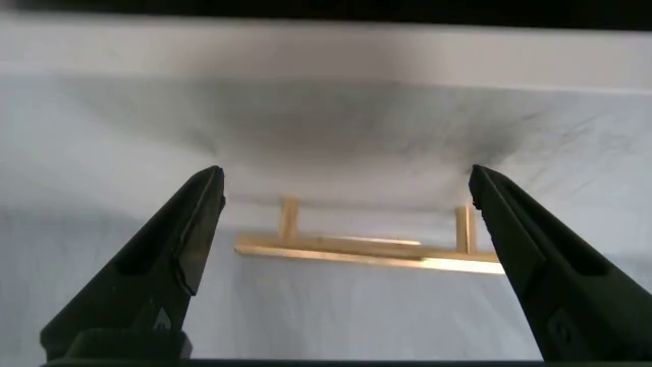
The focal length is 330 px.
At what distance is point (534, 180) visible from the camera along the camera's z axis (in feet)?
0.474

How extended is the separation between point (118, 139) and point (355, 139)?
0.337 ft

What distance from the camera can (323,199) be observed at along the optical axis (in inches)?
7.61

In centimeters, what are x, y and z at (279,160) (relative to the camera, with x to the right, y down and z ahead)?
(-2.0, -1.1, 15.3)

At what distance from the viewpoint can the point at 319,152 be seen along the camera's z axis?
143 mm

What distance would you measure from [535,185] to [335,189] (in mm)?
94

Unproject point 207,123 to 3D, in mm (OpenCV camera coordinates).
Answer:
(-44, -23, 127)

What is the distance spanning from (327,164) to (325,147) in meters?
0.016

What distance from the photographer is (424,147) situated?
0.424 ft

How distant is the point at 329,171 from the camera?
6.24 inches

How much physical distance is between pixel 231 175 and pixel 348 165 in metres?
0.063

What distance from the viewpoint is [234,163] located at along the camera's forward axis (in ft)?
0.520

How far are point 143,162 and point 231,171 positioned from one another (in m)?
0.044

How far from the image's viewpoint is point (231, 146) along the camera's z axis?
0.144 metres

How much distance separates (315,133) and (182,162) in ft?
0.243

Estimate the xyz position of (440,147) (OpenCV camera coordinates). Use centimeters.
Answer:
(4.5, -1.4, 12.8)

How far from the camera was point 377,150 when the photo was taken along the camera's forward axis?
0.445 feet

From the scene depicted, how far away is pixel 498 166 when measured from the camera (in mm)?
134
